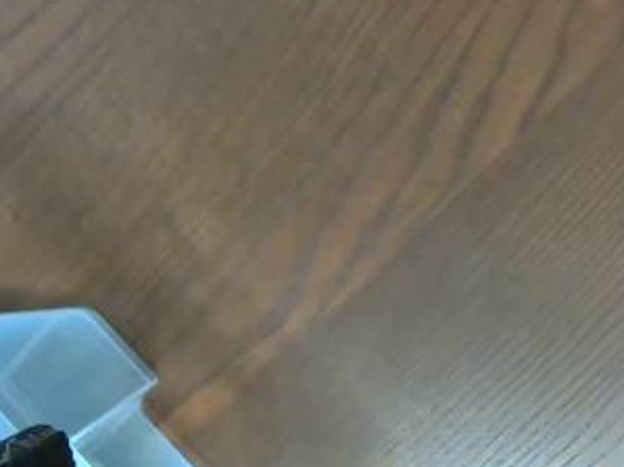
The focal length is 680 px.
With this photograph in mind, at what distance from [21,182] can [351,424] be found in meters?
0.239

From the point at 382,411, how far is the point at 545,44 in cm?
20.9

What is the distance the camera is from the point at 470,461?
1.149 ft

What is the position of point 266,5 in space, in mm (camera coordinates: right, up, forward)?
(-23, 123, 371)

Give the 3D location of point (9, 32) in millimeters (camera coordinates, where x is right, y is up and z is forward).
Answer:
(-174, 117, 417)

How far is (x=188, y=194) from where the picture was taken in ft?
1.278

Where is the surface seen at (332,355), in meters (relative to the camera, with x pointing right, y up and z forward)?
(0.012, -0.067, 0.370)

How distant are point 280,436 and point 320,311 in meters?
0.075

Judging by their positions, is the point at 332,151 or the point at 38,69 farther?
the point at 38,69

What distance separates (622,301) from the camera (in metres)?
0.324

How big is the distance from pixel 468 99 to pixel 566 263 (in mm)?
98

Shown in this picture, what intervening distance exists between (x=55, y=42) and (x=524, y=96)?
26.8cm

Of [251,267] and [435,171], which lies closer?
[435,171]

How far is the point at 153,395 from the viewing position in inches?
15.85

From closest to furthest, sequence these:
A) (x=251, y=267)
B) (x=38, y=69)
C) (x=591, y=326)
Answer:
1. (x=591, y=326)
2. (x=251, y=267)
3. (x=38, y=69)

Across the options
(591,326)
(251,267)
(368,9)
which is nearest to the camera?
(591,326)

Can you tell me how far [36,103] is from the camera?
1.359 feet

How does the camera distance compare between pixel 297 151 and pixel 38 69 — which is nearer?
pixel 297 151

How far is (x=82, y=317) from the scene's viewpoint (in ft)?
1.331

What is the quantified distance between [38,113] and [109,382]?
162 mm

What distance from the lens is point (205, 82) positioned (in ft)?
1.257

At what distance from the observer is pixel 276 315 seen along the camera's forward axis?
378 mm

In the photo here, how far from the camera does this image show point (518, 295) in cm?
33.9
